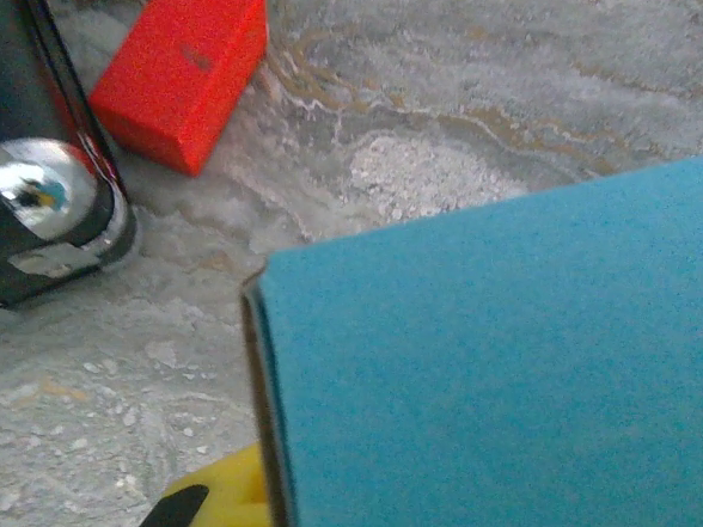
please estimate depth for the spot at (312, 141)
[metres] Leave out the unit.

0.173

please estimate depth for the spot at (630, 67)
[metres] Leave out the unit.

0.202

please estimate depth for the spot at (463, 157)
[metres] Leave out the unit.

0.181

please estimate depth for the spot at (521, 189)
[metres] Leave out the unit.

0.181

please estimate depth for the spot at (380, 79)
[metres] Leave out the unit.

0.183

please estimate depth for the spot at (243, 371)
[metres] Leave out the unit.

0.153

